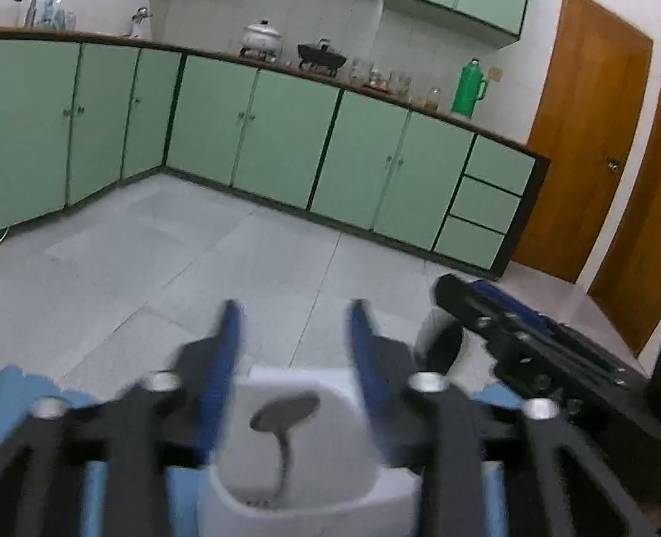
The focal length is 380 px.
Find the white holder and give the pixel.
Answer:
(293, 513)

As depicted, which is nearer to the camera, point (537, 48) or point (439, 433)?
point (439, 433)

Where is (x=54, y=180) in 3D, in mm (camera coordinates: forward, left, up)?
(1213, 1110, 322)

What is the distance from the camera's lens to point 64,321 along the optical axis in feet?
2.963

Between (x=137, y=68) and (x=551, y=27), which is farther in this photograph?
(x=551, y=27)

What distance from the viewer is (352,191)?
6.689ft

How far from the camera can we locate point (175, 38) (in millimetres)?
2276

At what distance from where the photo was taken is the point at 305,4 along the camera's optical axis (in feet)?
6.851

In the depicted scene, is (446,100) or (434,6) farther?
(446,100)

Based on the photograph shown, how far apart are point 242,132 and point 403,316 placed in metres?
1.316

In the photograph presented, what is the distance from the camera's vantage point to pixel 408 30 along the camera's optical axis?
2.077m

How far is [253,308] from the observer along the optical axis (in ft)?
4.258

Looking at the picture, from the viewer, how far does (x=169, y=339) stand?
1.027 m

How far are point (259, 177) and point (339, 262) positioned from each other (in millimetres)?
721

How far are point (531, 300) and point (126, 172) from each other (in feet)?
7.918

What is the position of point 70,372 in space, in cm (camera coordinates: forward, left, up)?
(77.7, 64.2, -28.7)

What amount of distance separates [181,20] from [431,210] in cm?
223.0

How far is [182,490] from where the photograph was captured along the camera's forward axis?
0.216 m
